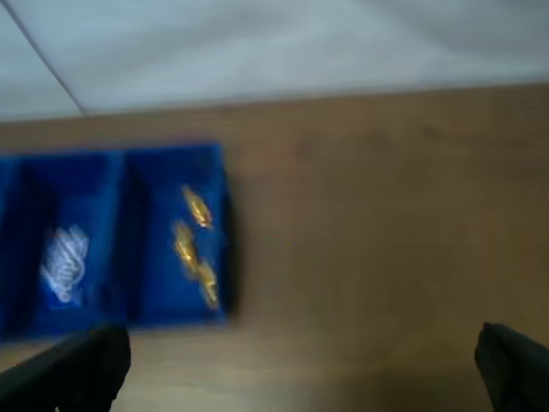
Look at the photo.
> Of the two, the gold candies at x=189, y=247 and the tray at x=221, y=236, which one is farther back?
I think the gold candies.
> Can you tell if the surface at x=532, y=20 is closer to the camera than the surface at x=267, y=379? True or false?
false
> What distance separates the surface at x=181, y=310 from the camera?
Approximately 0.365 metres.
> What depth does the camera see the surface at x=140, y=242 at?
The surface at x=140, y=242 sits about 0.378 metres away.
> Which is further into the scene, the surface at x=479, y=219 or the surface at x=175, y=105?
The surface at x=175, y=105, I'd say.
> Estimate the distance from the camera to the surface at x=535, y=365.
About 0.070 metres from the camera.
